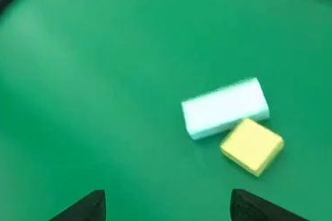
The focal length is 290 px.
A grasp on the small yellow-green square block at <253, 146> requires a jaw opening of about 0.035 m.
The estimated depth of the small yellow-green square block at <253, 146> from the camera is 0.201 m.
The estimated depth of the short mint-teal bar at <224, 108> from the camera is 0.216 m.
